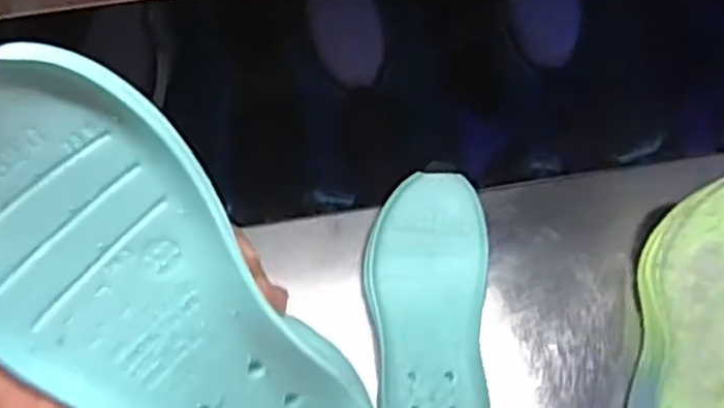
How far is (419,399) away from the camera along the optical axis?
55.6 centimetres

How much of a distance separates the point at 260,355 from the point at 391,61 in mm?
481

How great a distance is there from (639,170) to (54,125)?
0.56 meters

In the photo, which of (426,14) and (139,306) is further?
(426,14)

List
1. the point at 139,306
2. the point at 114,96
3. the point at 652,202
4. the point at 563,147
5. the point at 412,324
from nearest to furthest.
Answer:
1. the point at 114,96
2. the point at 139,306
3. the point at 412,324
4. the point at 652,202
5. the point at 563,147

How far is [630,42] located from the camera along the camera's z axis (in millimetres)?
723

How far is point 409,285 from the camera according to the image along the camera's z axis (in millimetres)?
588

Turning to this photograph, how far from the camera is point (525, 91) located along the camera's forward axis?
0.74 m

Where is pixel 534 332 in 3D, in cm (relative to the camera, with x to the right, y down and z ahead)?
(13.1, 9.8, 61.1)

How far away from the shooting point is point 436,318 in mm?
577

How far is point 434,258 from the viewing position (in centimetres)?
59.5

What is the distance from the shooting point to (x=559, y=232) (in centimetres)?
63.6

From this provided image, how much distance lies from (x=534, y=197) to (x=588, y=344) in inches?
4.89

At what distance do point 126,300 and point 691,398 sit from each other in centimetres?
45.0

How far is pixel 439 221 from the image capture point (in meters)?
0.60

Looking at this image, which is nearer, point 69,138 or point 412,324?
point 69,138

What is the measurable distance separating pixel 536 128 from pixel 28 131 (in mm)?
586

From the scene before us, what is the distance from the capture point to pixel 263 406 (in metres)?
0.30

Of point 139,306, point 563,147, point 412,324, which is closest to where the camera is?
point 139,306

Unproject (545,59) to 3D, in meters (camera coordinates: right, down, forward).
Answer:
(0.171, -0.137, 0.737)

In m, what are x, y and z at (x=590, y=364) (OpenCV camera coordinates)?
(0.168, 0.118, 0.594)

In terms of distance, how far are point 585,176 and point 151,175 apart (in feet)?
1.62

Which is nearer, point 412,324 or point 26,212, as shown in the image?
point 26,212
